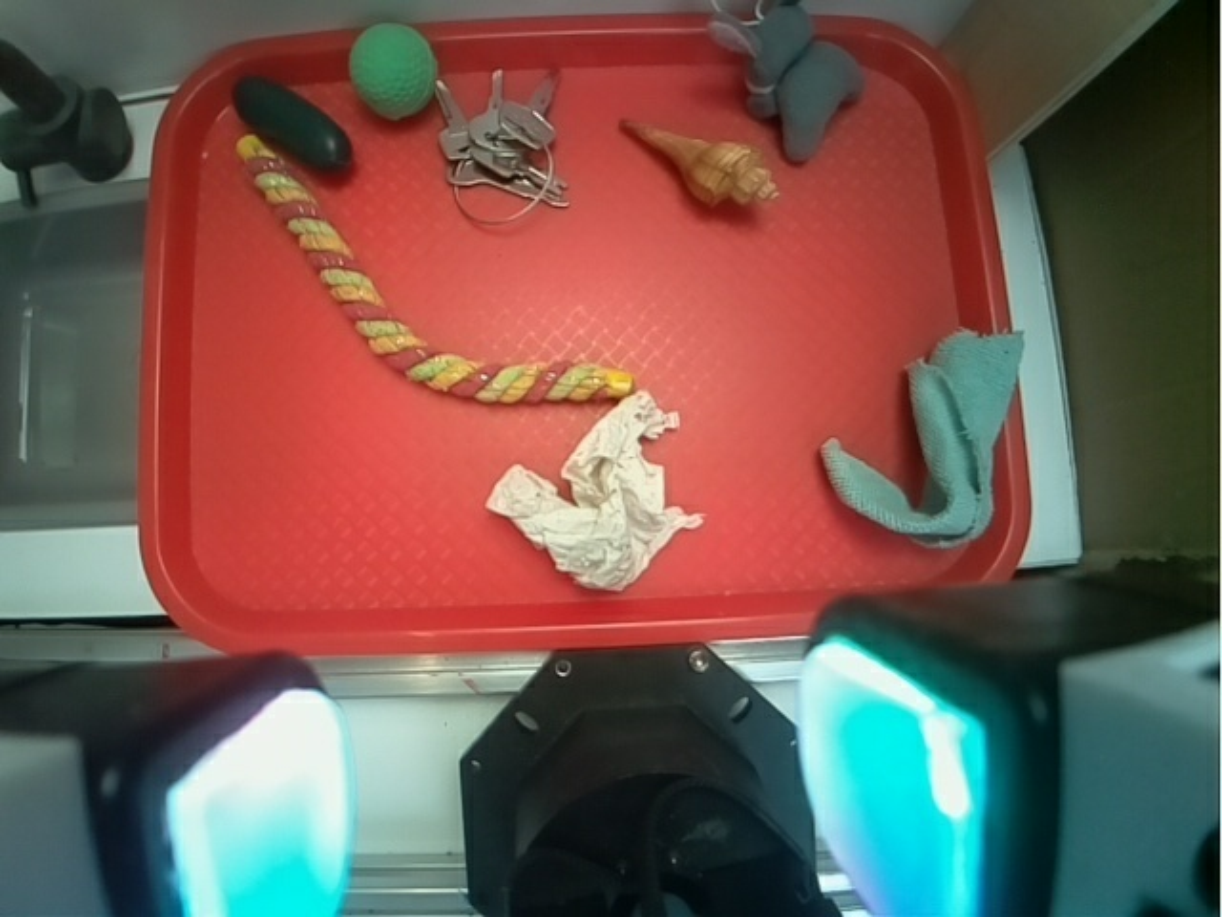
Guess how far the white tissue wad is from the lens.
0.307 meters
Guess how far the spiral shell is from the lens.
0.312 meters
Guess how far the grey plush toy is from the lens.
0.315 meters
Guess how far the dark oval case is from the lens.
0.313 meters
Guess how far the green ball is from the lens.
0.306 meters
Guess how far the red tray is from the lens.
0.313 meters
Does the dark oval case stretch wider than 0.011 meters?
yes
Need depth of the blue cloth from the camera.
0.302 meters
